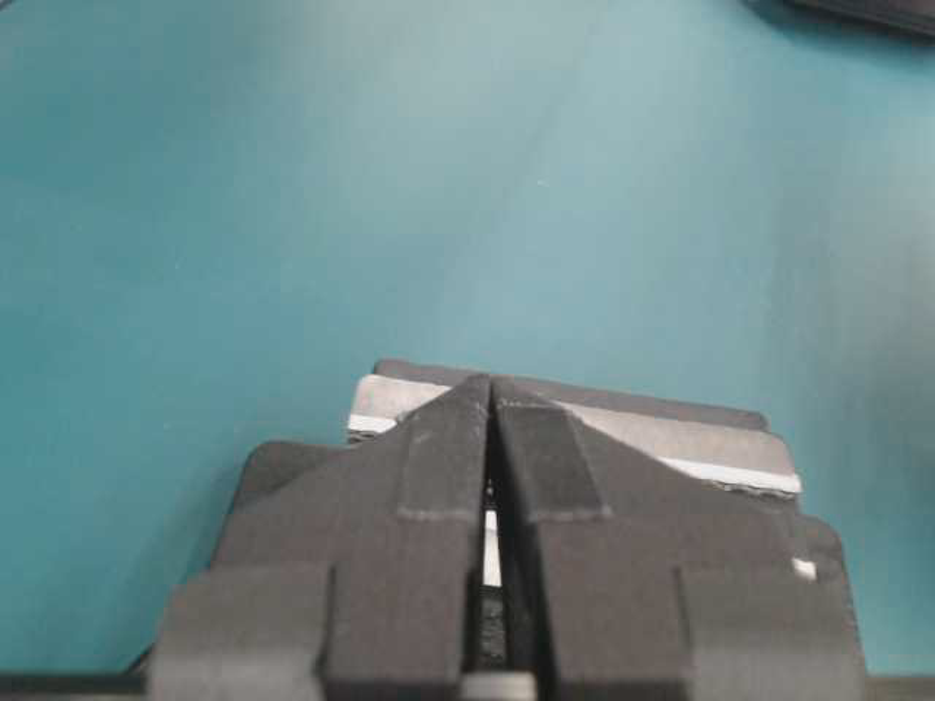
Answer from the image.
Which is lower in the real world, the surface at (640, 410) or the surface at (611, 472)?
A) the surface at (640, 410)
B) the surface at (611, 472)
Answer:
A) the surface at (640, 410)
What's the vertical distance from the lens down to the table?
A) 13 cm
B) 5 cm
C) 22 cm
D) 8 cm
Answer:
C) 22 cm
